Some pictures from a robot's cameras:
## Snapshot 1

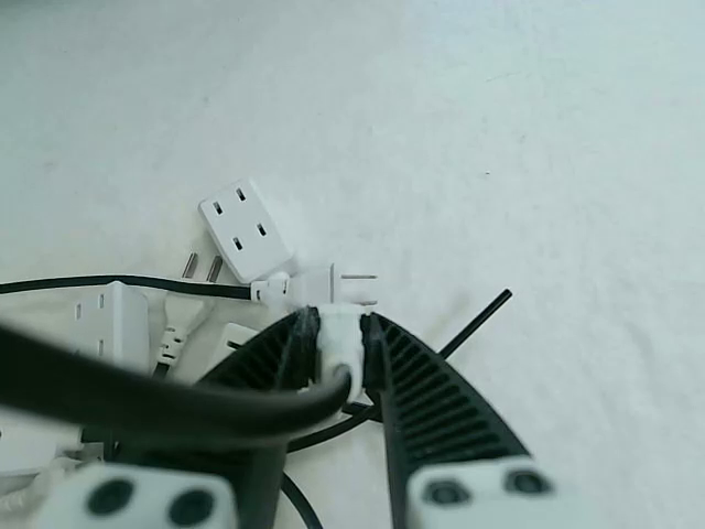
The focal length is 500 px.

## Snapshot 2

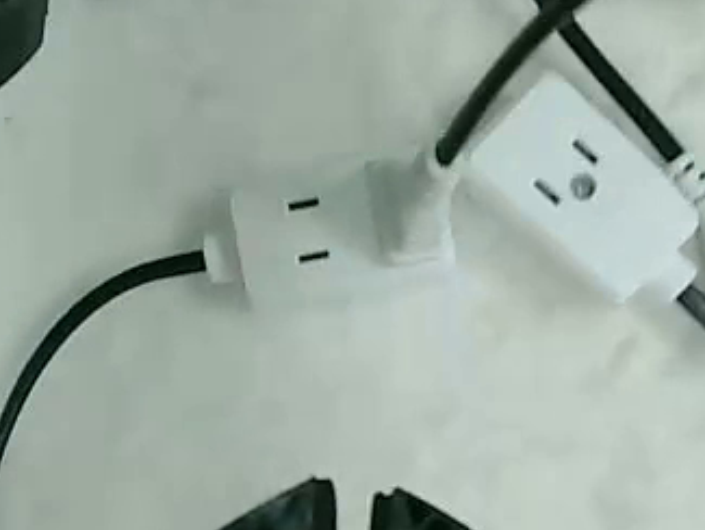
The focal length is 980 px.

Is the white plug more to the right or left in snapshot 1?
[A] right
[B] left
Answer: B
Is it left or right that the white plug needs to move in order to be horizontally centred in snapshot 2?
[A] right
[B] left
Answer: B
